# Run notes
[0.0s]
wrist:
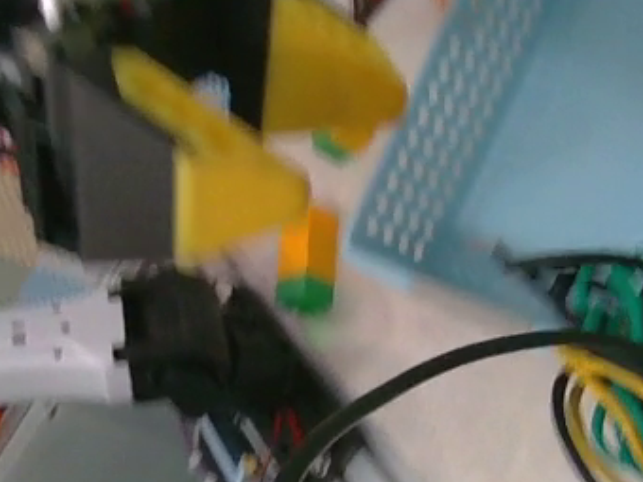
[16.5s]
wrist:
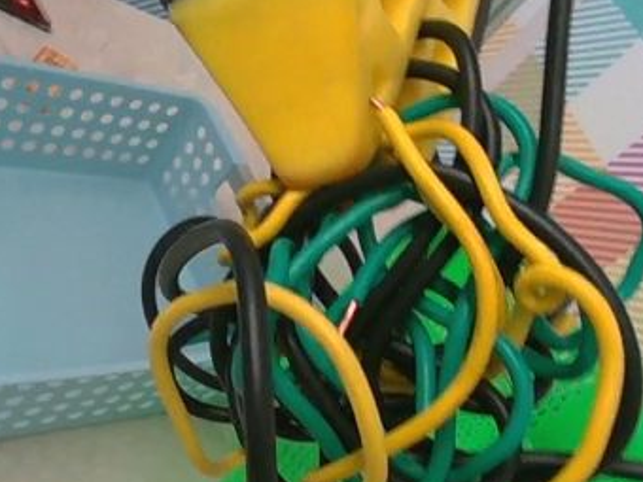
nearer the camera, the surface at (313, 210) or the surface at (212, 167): surface at (313, 210)
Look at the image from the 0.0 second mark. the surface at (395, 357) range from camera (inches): 20.1
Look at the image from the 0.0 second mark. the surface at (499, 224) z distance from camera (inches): 19.3
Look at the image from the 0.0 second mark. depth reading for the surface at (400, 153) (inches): 18.5
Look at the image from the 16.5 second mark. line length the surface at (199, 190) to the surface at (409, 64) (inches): 16.2
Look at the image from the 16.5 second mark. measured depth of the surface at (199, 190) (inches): 20.6
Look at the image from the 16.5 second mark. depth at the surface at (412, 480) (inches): 4.5
